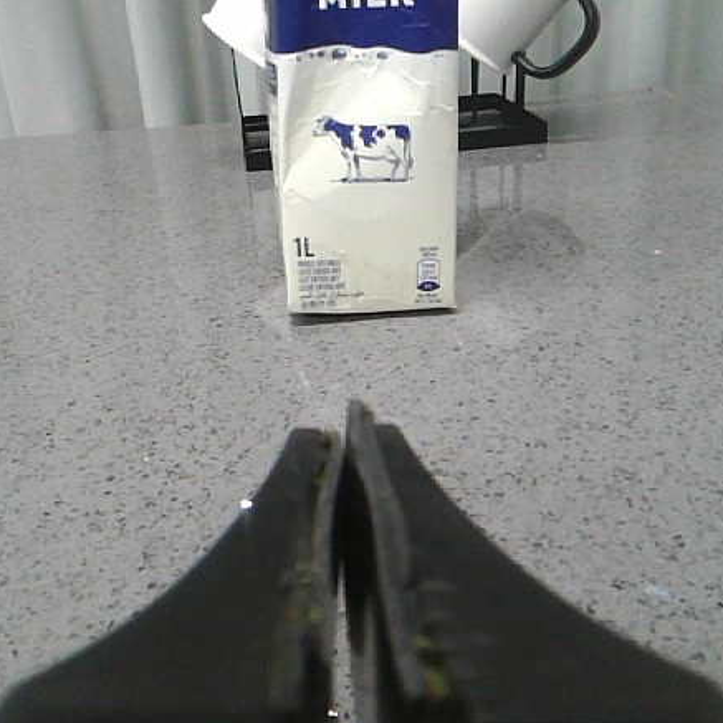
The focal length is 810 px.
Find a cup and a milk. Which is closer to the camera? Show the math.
Cup: pixel (235, 15), depth ≈ 52.4 cm
Milk: pixel (361, 2), depth ≈ 30.1 cm
Comparison: 30.1 < 52.4
Answer: milk
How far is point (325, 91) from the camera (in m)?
0.312
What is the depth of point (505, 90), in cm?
65.9
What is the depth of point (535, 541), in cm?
22.2
